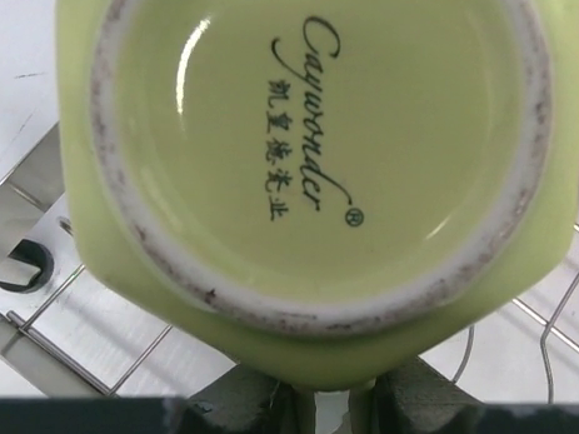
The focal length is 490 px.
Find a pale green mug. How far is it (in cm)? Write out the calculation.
Position in the image: (322, 138)
Opposite edges: (65, 166), (578, 166)
Size in the image = 578 - 65 = 513 px
Actual size ≈ 7.9 cm
Depth = focal length × actual size / size in the image = 490 × 7.9 / 513 = 7.5 cm
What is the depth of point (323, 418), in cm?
9.8
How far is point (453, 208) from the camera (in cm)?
7.4
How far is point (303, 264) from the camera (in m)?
0.072
